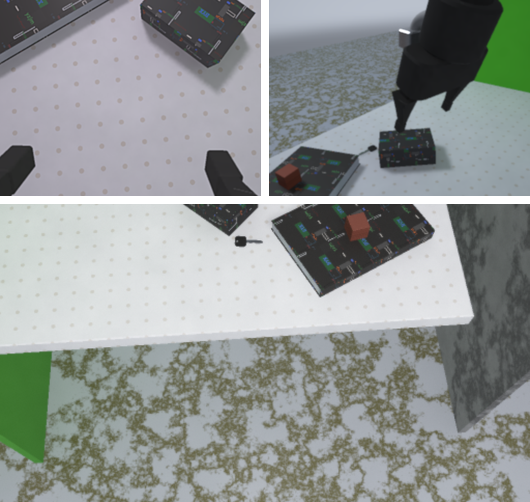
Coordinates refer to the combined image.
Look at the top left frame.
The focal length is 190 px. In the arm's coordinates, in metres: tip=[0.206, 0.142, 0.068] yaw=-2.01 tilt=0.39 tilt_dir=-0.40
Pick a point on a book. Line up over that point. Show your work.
Book: pixel (30, 2)
Spot straight below the gripper: (138, 117)
Gap right in the image ≈ -0.139 m
Gap up in the image ≈ 0.139 m
Image right, in the arm's axes = (cos(yaw), sin(yaw)) = (cos(-2.01), sin(-2.01)) = (-0.425, -0.905)
Image up, in the arm's axes = (-sin(yaw), cos(yaw)) = (0.905, -0.425)
Move = gap right · image right + gap up · image up = -0.139 · (-0.425, -0.905) + 0.139 · (0.905, -0.425) = (0.185, 0.067) m
Target = tip + move = (0.206, 0.142) + (0.185, 0.067) = (0.391, 0.209) m
Length of the move = √(0.185² + 0.067²) = 0.197 m
Lined up to begin with (within 0.02 m)? 0.197 ≥ 0.02, so no
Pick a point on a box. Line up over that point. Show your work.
Box: pixel (195, 14)
Spot straight below the gripper: (138, 117)
Gap right in the image ≈ 0.062 m
Gap up in the image ≈ 0.121 m
Image right, in the arm's axes = (cos(yaw), sin(yaw)) = (cos(-2.01), sin(-2.01)) = (-0.425, -0.905)
Image up, in the arm's axes = (-sin(yaw), cos(yaw)) = (0.905, -0.425)
Move = gap right · image right + gap up · image up = 0.062 · (-0.425, -0.905) + 0.121 · (0.905, -0.425) = (0.083, -0.108) m
Target = tip + move = (0.206, 0.142) + (0.083, -0.108) = (0.289, 0.034) m
Length of the move = √(0.083² + (-0.108)²) = 0.136 m
Lined up to begin with (within 0.02 m)? 0.136 ≥ 0.02, so no
